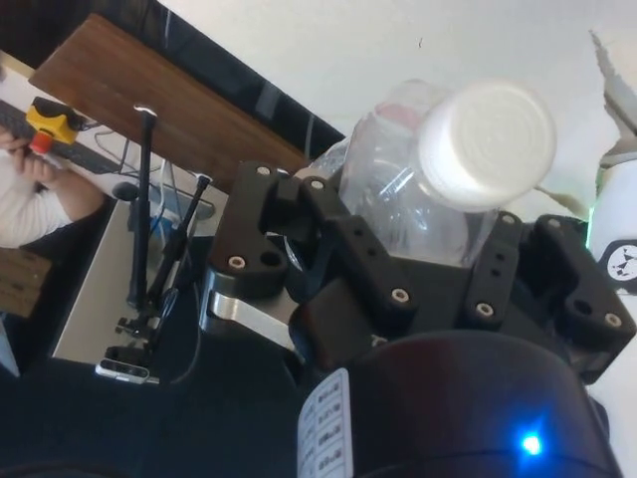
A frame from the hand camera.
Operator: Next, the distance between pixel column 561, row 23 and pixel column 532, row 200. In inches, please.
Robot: 12.2 inches
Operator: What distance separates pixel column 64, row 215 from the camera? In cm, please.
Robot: 185.5 centimetres
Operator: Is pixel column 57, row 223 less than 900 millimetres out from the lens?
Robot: nope
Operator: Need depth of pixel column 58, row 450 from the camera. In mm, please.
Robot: 2740 millimetres
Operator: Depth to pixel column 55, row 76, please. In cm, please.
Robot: 105.8 centimetres
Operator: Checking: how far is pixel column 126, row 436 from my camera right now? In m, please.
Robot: 2.381 metres
